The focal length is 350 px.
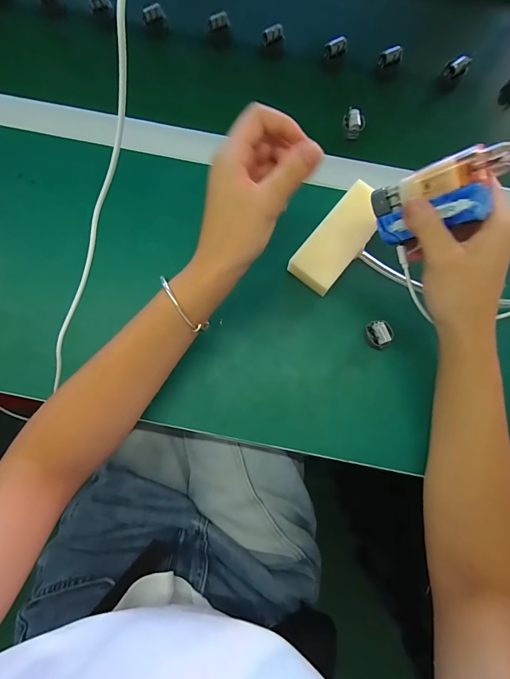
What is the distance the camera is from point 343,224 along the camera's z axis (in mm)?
362

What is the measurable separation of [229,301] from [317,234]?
4.58 inches

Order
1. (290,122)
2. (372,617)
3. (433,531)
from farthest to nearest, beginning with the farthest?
(372,617) → (433,531) → (290,122)

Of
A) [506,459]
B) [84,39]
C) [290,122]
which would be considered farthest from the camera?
[84,39]

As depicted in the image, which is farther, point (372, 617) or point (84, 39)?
point (372, 617)

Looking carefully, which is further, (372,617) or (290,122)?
(372,617)

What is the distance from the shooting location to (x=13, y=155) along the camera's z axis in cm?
39.2

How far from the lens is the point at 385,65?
437 mm

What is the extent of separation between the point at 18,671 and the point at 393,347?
364mm

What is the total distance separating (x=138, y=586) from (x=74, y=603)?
0.354 ft

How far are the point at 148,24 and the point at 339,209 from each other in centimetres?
36.0

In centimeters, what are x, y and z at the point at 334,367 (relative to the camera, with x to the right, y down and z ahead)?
(8.2, 2.9, 36.2)

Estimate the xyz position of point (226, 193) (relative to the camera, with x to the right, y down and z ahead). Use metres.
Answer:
(-0.021, -0.105, 0.251)

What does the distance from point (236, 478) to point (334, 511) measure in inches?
25.83

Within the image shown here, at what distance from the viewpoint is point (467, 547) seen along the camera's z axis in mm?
301

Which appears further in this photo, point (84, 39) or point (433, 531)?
point (84, 39)

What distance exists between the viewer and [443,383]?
30.5 centimetres

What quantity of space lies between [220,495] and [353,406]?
203 millimetres

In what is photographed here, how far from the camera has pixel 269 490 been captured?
1.387 feet

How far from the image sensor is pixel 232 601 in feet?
1.26

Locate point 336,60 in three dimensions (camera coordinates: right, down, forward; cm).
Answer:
(10.5, -36.0, 45.1)

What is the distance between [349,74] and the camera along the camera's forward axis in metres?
0.45

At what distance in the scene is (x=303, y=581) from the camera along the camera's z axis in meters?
0.43
